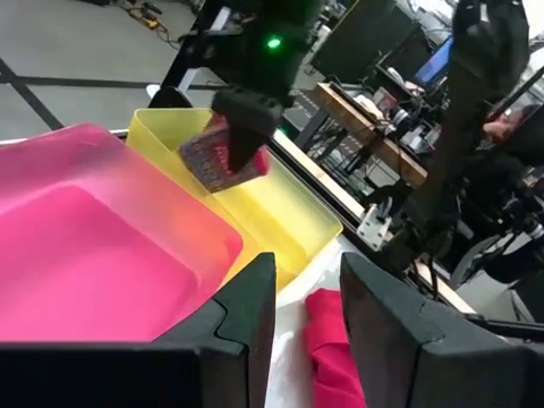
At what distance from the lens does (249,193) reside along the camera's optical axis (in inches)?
21.44

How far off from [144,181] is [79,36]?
100.82 inches

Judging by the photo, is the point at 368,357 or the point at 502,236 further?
the point at 502,236

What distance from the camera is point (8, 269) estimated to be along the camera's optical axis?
0.27 m

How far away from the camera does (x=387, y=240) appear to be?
0.68 meters

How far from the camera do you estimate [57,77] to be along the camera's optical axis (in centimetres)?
195.1

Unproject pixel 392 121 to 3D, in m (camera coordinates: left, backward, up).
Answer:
(-0.477, -1.444, 0.325)

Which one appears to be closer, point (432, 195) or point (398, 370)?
point (398, 370)

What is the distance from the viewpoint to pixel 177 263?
14.61 inches

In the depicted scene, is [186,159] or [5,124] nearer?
[186,159]

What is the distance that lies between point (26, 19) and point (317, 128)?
188.3 cm

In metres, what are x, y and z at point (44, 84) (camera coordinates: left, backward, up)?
(1.144, -1.856, 0.602)

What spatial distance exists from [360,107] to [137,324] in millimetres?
1513

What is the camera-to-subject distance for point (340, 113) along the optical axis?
1.57 metres

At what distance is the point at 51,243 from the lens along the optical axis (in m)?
0.31

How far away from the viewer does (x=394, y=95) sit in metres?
2.01

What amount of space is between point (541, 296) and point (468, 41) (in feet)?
11.46

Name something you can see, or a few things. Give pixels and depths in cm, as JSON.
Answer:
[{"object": "tin", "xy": [221, 159], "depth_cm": 36.2}]
